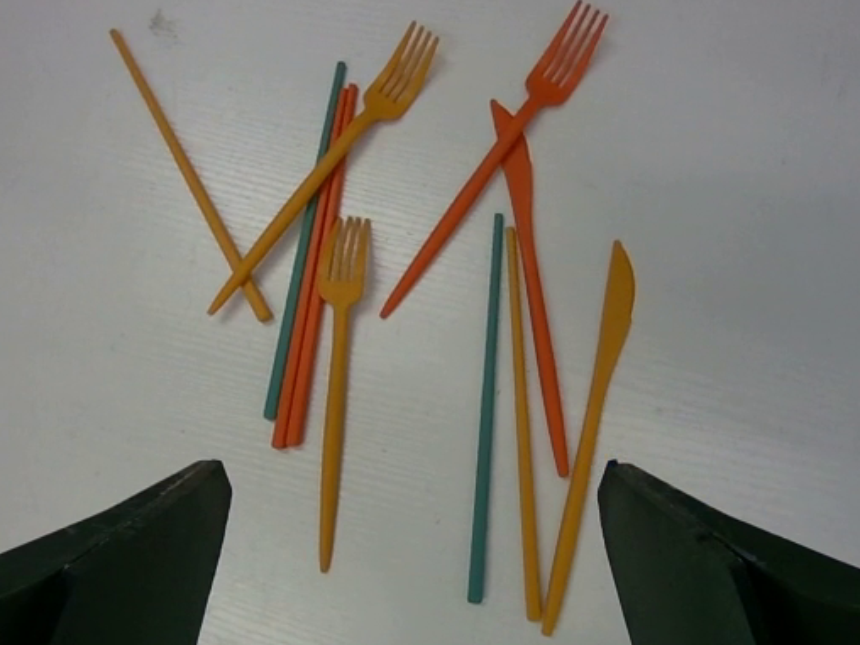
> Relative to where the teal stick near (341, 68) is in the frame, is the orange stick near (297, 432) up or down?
Down.
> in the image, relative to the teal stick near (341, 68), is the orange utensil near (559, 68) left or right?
Right.
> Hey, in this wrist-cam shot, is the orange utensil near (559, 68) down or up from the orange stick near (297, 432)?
Up.
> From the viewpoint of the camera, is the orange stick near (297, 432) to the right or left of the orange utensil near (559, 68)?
Left.
